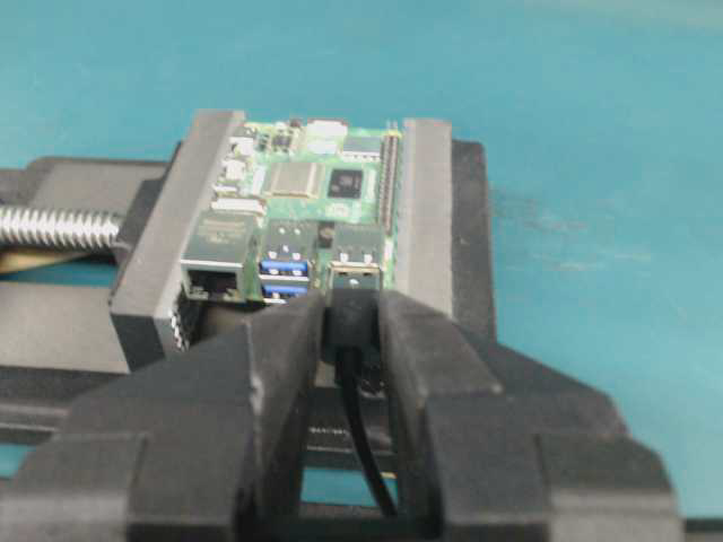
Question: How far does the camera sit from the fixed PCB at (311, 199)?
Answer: 22.8 centimetres

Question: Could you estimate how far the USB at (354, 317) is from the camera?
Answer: 16.3 centimetres

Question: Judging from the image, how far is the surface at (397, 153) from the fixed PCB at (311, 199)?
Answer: 3.8 centimetres

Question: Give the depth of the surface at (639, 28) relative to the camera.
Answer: 43.9 centimetres

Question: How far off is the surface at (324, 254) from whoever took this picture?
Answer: 20.9 centimetres

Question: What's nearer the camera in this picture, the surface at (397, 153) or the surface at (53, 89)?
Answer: the surface at (397, 153)

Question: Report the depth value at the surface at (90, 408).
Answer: 8.2 centimetres

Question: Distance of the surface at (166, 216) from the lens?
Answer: 22.1 centimetres

